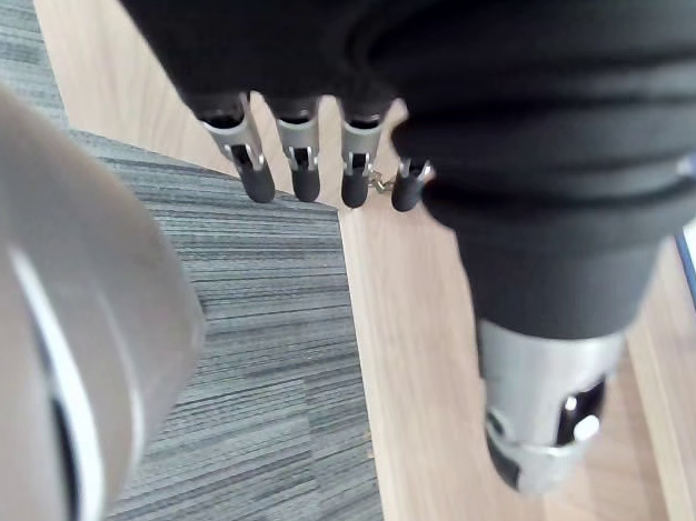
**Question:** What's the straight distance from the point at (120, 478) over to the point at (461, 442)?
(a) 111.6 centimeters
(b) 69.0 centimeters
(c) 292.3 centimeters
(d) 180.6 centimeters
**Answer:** b

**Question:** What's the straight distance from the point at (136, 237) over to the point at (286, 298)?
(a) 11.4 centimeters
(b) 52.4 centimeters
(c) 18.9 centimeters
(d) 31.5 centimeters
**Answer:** b

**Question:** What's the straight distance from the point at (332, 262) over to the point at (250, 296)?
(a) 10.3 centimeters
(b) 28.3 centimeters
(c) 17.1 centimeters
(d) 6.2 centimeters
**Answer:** c

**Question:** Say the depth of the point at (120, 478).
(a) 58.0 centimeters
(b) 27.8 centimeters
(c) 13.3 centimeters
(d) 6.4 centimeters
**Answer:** d

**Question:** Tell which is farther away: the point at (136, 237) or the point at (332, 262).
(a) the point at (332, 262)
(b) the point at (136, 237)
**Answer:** a

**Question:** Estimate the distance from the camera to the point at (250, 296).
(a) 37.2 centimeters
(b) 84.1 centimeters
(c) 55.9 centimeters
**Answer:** c

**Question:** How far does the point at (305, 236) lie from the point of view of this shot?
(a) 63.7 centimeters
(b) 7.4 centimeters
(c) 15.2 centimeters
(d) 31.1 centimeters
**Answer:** a

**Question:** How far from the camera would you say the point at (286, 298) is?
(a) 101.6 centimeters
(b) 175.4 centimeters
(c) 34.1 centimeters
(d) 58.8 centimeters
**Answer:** d

